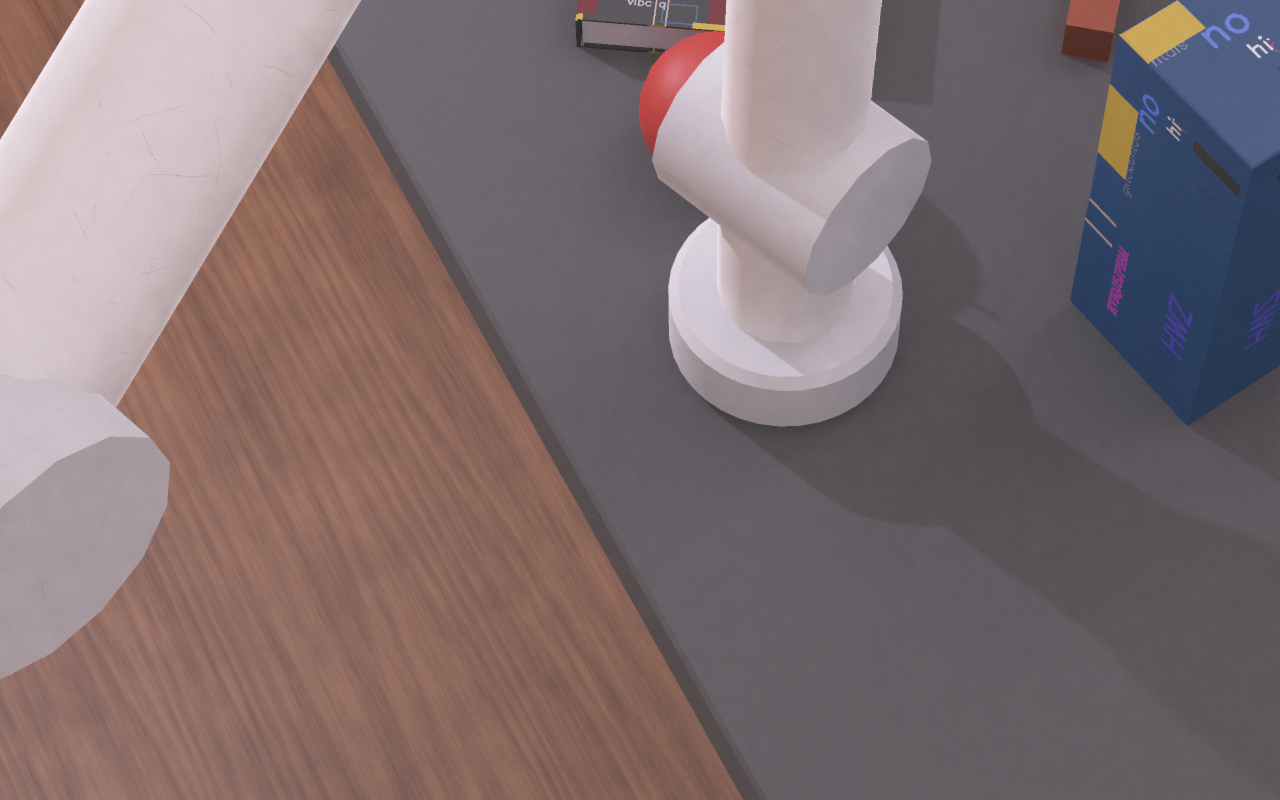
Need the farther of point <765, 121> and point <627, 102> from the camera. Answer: Point <627, 102>
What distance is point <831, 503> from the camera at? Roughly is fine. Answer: Around 1.3 m
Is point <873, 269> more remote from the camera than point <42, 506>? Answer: Yes
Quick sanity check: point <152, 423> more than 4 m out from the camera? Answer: No
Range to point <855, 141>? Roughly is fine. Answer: Around 1.2 m
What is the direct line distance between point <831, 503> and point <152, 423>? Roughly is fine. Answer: Around 1.0 m
